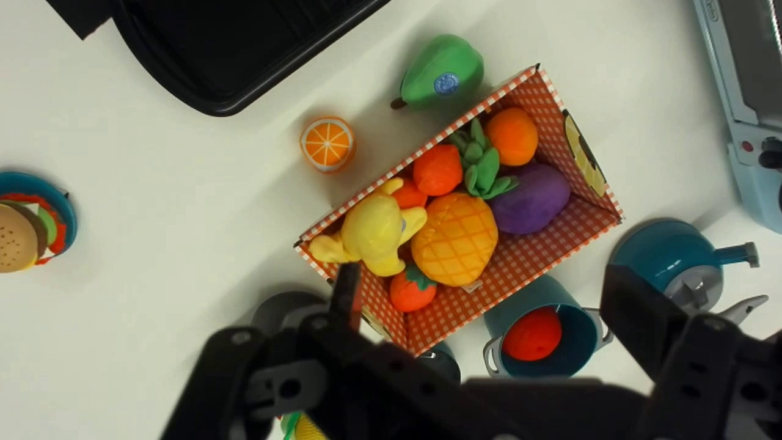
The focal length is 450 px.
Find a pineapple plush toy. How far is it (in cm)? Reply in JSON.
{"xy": [454, 240], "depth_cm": 43.6}
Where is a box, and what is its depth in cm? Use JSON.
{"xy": [568, 236], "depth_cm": 44.9}
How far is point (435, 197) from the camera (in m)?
0.467
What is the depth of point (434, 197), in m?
0.470
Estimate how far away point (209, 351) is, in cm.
10.3
